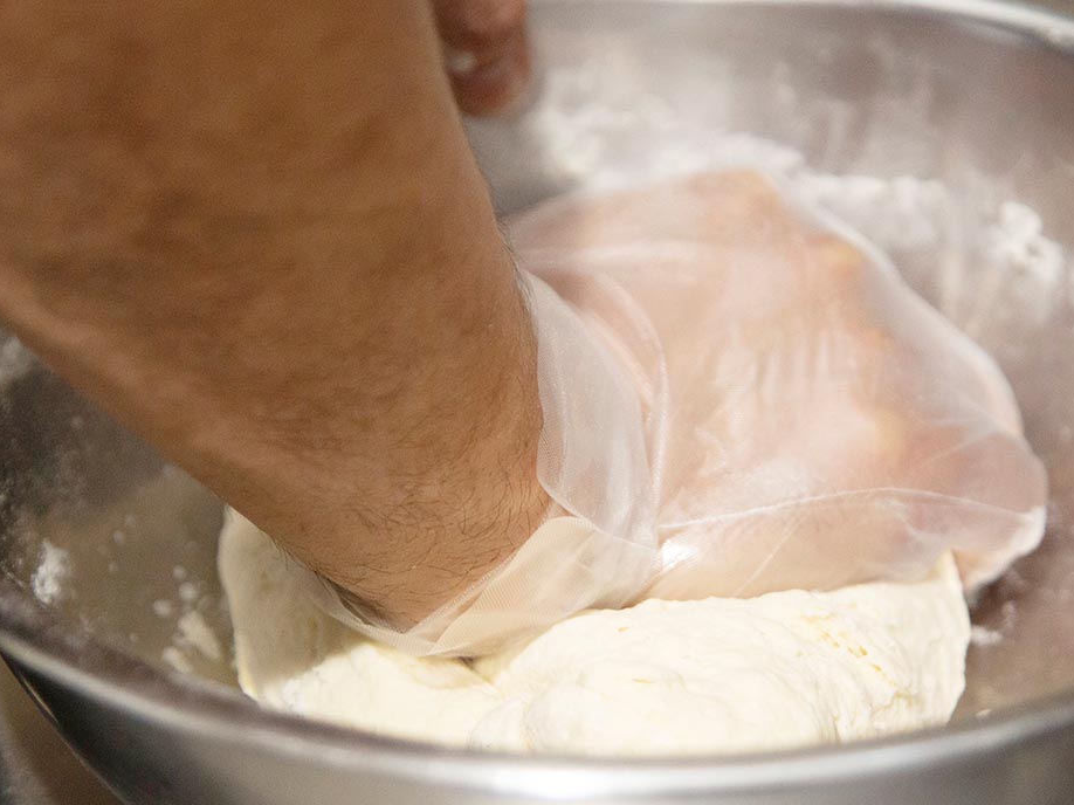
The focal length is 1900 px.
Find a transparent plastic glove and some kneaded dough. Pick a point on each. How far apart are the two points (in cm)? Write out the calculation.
Transparent plastic glove: at (739, 419), depth: about 51.9 cm
Kneaded dough: at (617, 668), depth: about 45.3 cm
Difference across the image: about 7.2 cm
Depth difference = 51.9 - 45.3 = 6.6 cm
Distance = sqrt(difference across the image^2 + depth difference^2) = sqrt(7.2^2 + 6.6^2) = 9.8 cm
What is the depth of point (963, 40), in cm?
58.5
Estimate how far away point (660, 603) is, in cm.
49.7
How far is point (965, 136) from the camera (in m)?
0.603
